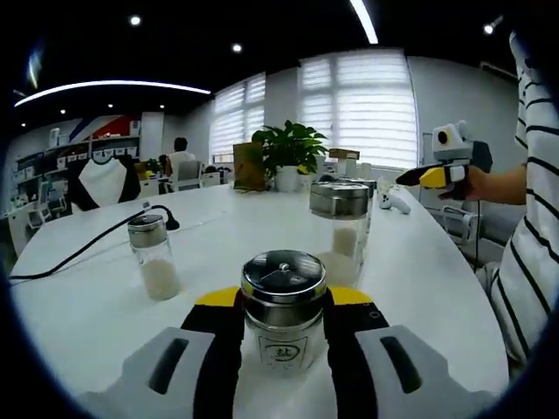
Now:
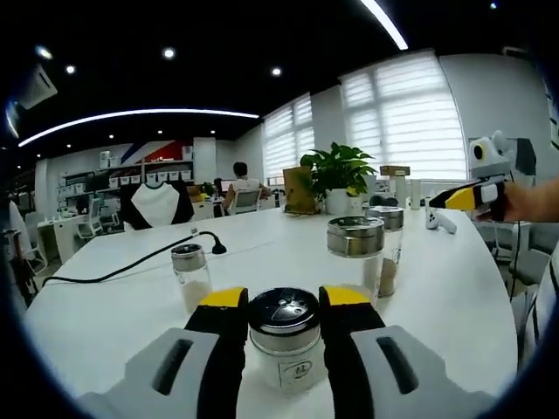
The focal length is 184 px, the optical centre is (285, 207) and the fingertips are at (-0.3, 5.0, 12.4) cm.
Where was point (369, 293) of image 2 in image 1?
[350, 260]
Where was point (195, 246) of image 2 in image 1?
[154, 216]
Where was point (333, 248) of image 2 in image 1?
[317, 208]
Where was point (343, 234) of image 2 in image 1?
[330, 193]
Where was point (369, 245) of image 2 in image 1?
[356, 207]
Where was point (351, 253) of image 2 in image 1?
[337, 214]
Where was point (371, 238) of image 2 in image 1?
[357, 200]
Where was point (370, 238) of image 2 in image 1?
[357, 200]
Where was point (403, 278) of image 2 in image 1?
[368, 252]
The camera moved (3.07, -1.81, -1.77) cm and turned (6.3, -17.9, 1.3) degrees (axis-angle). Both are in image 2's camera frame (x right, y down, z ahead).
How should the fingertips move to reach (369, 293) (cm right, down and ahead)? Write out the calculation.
Same point in image 1: (350, 260)
Lens distortion: too large to triangulate
Estimated depth ≈ 14.0 cm
Right of the camera ≈ 7.5 cm
Down from the camera ≈ 7.8 cm
From the fingertips = (right, down, depth) - fingertips = (7.5, 7.8, 14.0) - (-0.3, 5.0, 12.4) = (7.8, 2.8, 1.6) cm
Between the fingers? no
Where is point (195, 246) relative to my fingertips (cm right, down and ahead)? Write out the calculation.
Same point in image 1: (154, 216)
Lens distortion: too large to triangulate
Estimated depth ≈ 21.2 cm
Right of the camera ≈ -11.5 cm
Down from the camera ≈ 5.0 cm
From the fingertips = (right, down, depth) - fingertips = (-11.5, 5.0, 21.2) - (-0.3, 5.0, 12.4) = (-11.2, 0.0, 8.8) cm
Between the fingers? no
